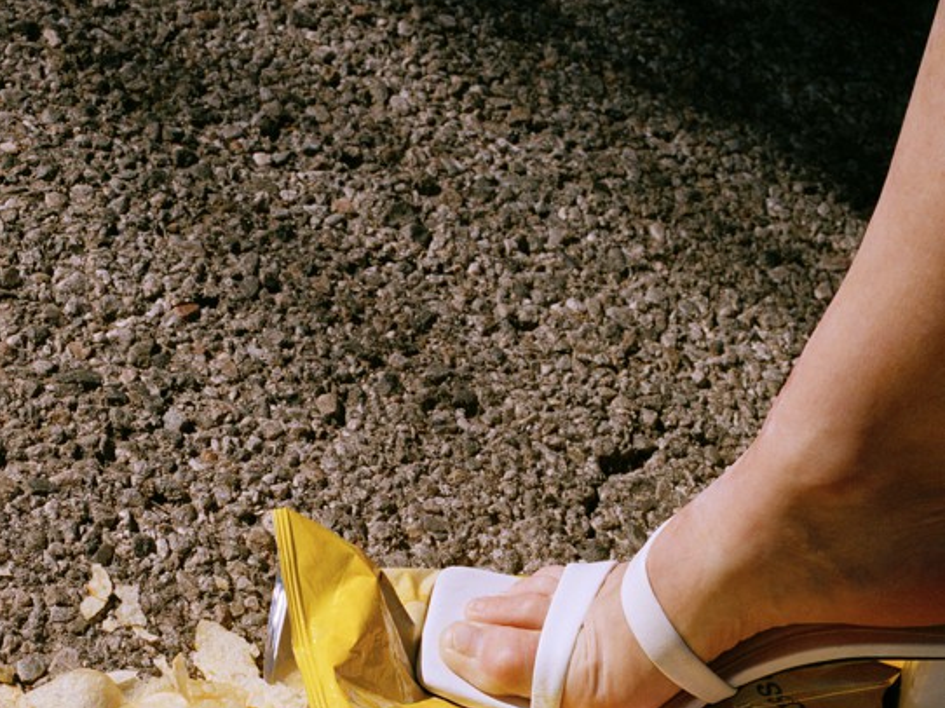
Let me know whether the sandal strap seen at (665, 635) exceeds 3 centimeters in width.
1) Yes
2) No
2
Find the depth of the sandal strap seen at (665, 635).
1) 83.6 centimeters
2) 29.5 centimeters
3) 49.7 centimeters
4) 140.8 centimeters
1
